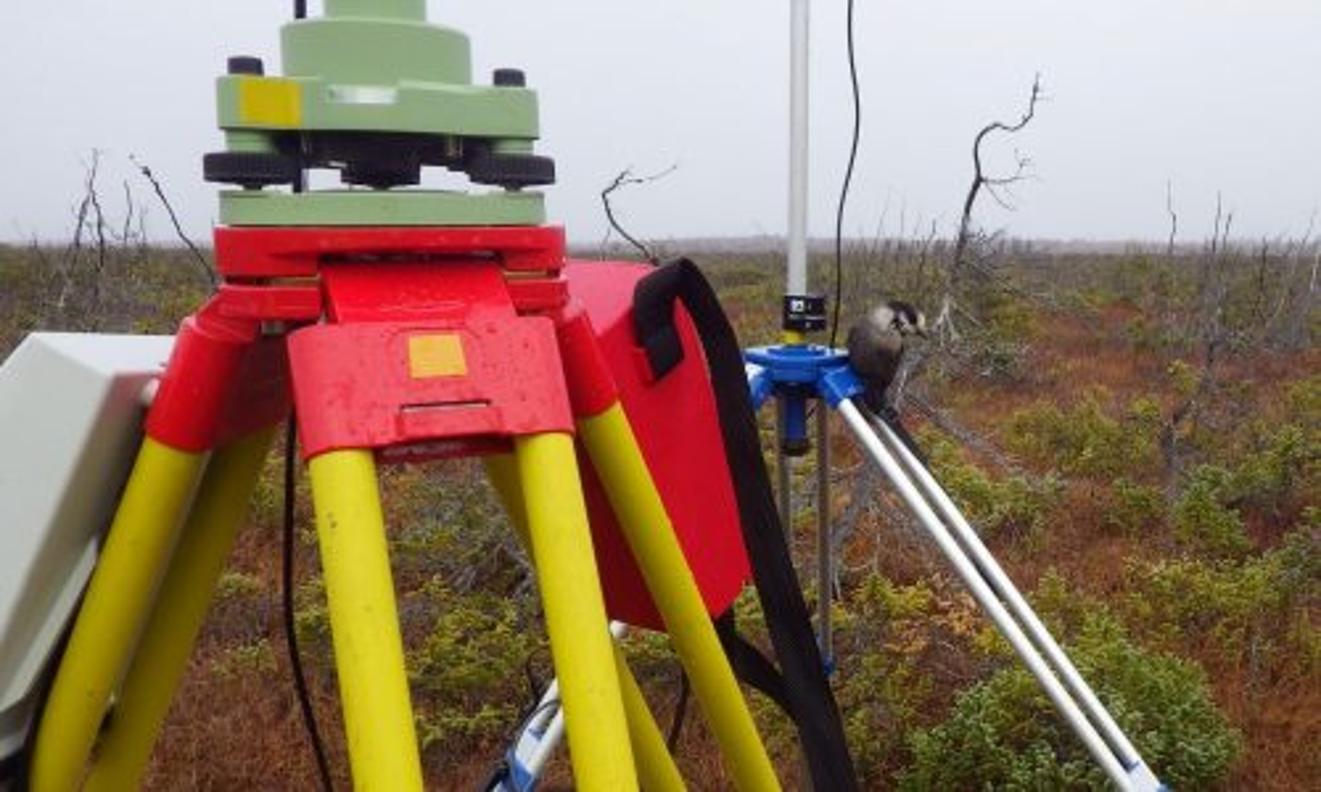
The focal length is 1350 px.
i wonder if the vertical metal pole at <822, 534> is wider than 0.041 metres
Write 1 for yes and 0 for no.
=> 0
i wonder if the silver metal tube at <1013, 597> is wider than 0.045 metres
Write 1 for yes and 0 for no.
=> 0
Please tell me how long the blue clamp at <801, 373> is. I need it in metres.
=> 0.17 metres
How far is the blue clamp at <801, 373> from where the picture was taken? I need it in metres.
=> 2.10 metres
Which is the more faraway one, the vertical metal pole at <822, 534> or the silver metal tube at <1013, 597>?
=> the vertical metal pole
